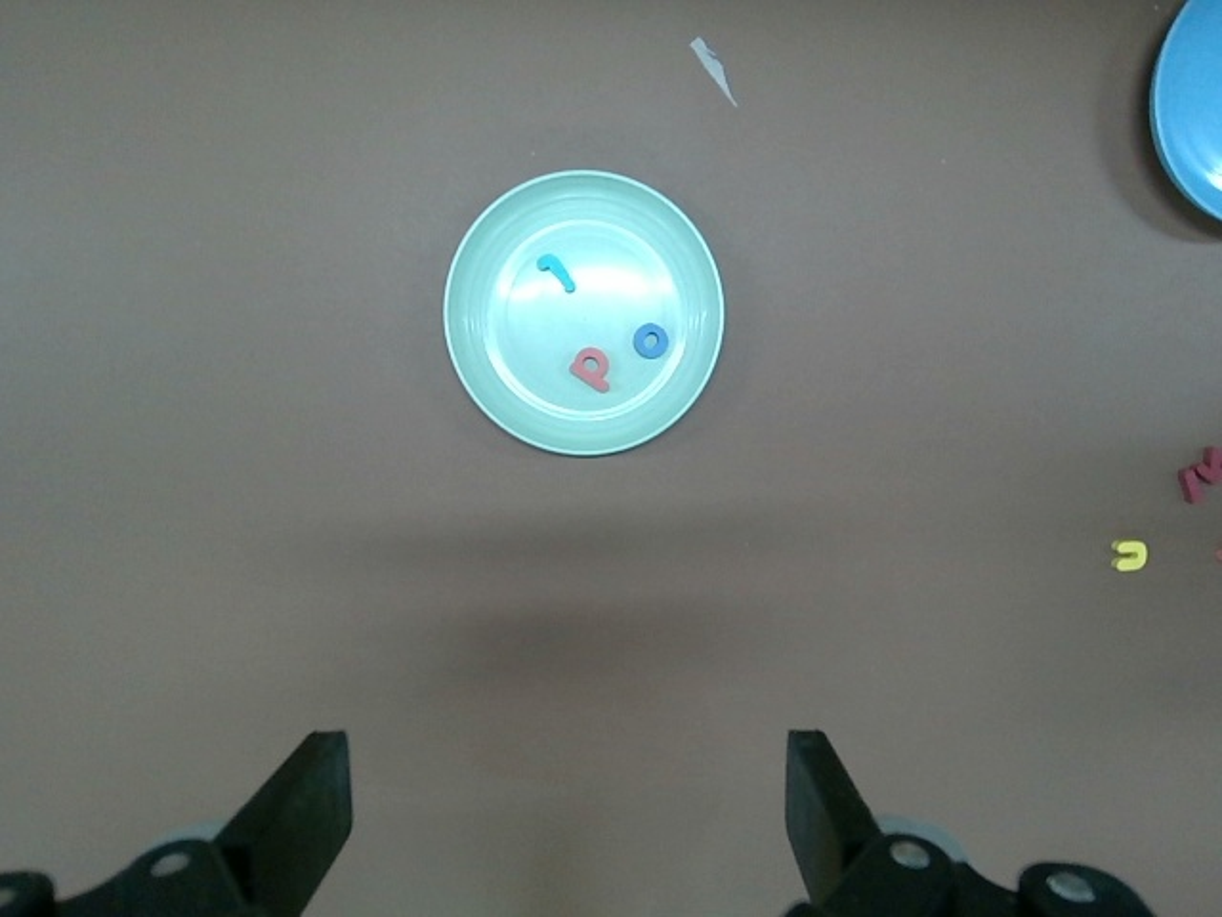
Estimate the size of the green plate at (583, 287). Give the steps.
Actual size: about 19.8 cm
Opposite edges: (549, 450), (618, 176)
Size in the image = sqrt((618 - 549)^2 + (450 - 176)^2) = 283 px
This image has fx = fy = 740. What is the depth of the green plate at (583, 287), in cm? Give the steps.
Depth = focal length * actual size / size in the image = 740 * 19.8 / 283 = 51.8 cm
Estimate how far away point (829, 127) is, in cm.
53.6
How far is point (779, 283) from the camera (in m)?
0.549
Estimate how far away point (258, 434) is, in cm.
54.6
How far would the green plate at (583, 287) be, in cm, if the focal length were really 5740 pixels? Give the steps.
Depth = focal length * actual size / size in the image = 5740 * 19.8 / 283 = 401.6 cm
